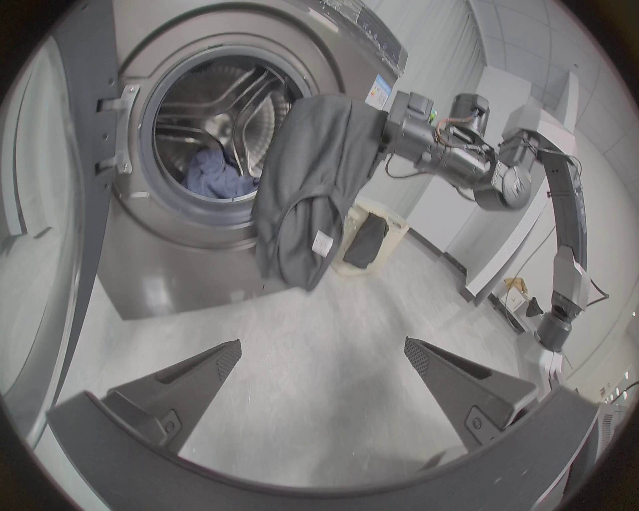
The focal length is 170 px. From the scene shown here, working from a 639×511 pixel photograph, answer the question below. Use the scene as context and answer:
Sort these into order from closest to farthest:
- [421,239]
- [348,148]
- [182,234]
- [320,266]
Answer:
[348,148]
[320,266]
[182,234]
[421,239]

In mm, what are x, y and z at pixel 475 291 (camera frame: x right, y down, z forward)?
(1462, 347, 1246)

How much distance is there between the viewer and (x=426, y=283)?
1.24 metres

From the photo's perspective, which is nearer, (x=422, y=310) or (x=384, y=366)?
(x=384, y=366)

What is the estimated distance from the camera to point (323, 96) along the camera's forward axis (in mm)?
159

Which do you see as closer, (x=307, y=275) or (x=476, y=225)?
(x=307, y=275)

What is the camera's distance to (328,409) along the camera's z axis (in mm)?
362

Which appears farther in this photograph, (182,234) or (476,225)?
(476,225)

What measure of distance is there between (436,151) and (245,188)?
482 mm

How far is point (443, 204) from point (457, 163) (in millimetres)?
2369

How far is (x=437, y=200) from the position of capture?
1.97 m

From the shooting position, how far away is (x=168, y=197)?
0.744 ft

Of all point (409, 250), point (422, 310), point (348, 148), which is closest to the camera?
point (348, 148)

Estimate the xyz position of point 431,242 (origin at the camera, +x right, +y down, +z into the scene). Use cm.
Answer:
(154.6, -17.9, 213.1)

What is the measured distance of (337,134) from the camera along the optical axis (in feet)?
0.55

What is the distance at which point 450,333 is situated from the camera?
0.83m

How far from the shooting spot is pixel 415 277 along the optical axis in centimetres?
123.0

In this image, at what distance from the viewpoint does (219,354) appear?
0.07 meters

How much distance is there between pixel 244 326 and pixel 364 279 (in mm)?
665

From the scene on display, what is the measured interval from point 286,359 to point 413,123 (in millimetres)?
575

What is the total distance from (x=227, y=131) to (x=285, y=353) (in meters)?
0.68

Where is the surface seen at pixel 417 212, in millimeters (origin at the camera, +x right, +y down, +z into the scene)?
(1375, -596, 2194)

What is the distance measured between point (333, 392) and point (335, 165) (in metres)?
0.54
